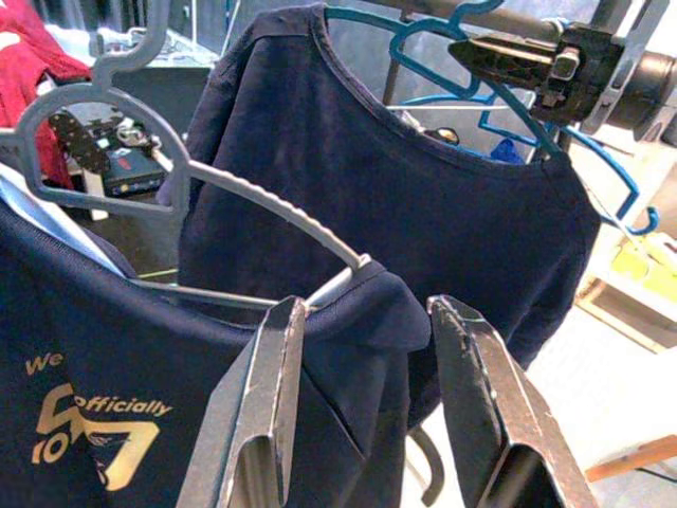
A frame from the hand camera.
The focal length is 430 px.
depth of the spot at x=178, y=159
20.1 cm
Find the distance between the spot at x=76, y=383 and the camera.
24.4 cm
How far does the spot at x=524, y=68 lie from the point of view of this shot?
29.5 cm
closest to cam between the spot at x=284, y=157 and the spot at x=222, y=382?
the spot at x=222, y=382
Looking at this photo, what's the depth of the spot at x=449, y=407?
9.0 cm
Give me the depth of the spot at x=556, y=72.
28.2 cm
